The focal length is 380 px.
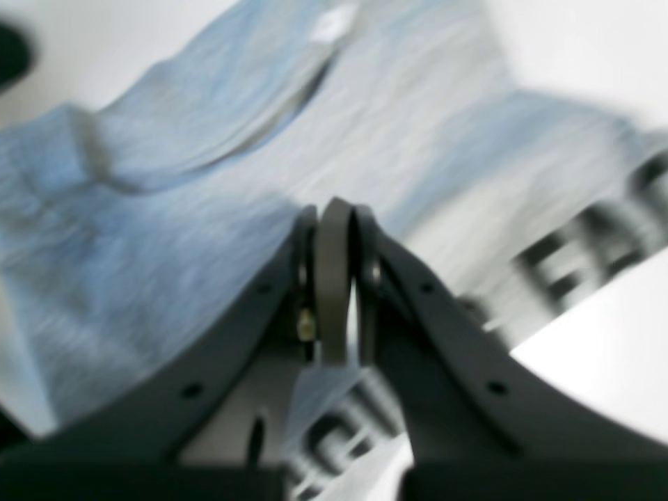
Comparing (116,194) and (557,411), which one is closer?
(557,411)

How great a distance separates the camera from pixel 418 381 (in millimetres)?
78

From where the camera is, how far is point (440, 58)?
19.8cm

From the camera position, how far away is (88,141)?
8.06 inches

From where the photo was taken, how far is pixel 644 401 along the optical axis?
0.20 metres

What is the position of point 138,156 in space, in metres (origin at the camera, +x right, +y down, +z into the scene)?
(-0.102, -0.050, 0.204)

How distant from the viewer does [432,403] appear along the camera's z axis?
0.07 metres

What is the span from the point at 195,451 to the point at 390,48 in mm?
201

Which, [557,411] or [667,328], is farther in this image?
[667,328]

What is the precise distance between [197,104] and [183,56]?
2.9 centimetres

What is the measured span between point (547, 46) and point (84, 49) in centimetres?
24.9

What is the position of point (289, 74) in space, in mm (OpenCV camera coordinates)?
(-23, -90, 195)

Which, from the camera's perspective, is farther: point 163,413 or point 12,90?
point 12,90

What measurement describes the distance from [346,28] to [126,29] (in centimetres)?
11.9

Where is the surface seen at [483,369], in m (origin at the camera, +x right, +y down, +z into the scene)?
(0.025, 0.020, 0.063)

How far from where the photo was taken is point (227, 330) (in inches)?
2.96

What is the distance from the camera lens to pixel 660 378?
0.654 ft

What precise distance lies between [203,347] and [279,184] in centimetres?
13.9

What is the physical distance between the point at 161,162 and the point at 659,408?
0.30 m

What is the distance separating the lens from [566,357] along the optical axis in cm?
20.2

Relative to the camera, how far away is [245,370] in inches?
2.59
